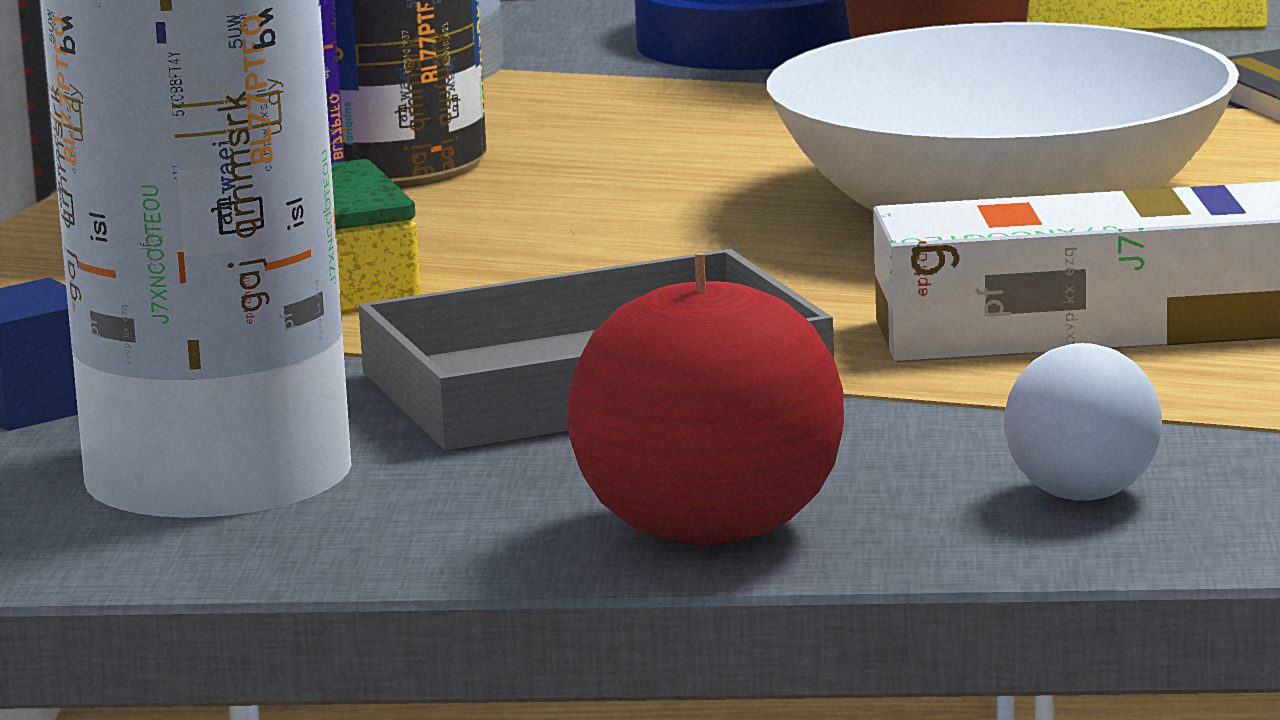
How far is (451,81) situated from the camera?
4.638 ft

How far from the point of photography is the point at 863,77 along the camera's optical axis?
4.590 feet

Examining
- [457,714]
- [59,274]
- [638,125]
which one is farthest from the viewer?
[457,714]

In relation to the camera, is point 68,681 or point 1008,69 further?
point 1008,69

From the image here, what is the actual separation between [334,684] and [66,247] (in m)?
0.153

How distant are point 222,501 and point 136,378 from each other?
0.042m

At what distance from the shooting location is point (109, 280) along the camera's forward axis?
1.093m

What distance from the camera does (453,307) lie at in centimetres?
122.2

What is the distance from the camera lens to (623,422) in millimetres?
1039

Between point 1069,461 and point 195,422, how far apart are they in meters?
0.238

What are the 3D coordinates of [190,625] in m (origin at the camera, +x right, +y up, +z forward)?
(-0.117, -0.069, 1.044)

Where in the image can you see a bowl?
(1001, 100)

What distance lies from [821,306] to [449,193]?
196 millimetres

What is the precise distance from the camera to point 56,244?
4.492ft

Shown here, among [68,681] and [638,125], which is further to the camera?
[638,125]

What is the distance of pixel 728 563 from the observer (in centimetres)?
105.6

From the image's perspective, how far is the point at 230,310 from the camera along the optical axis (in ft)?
3.576

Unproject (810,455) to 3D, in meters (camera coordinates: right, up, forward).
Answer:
(0.044, -0.025, 1.045)
